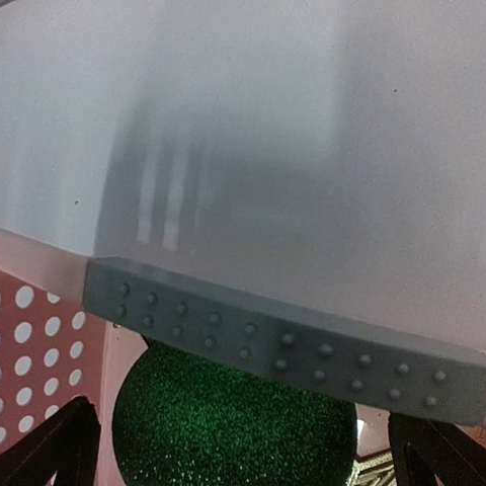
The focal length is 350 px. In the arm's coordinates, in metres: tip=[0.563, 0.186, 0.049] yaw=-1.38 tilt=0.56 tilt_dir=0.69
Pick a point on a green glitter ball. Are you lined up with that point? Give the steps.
Green glitter ball: pixel (234, 426)
Where the gripper would land: (243, 421)
Gap right in the image ≈ 0.002 m
Gap up in the image ≈ 0.008 m
Image right, in the arm's axes = (cos(yaw), sin(yaw)) = (cos(-1.38), sin(-1.38)) = (0.190, -0.982)
Image up, in the arm's axes = (-sin(yaw), cos(yaw)) = (0.982, 0.190)
Move = gap right × image right + gap up × image up = 0.002 × (0.190, -0.982) + 0.008 × (0.982, 0.190) = (0.008, 0.000) m
Target = tip + move = (0.563, 0.186) + (0.008, 0.000) = (0.571, 0.186) m
Length of the move = √(0.008² + 0.000²) = 0.008 m
Lined up (within 0.02 m)? 0.008 < 0.02, so yes
